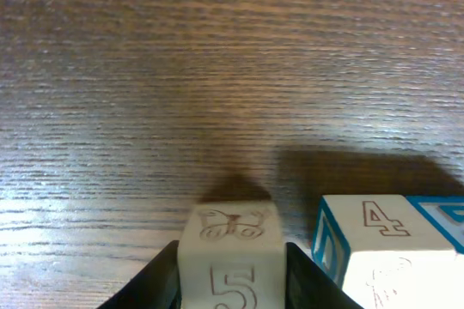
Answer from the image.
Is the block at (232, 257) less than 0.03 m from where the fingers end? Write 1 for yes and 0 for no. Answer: 1
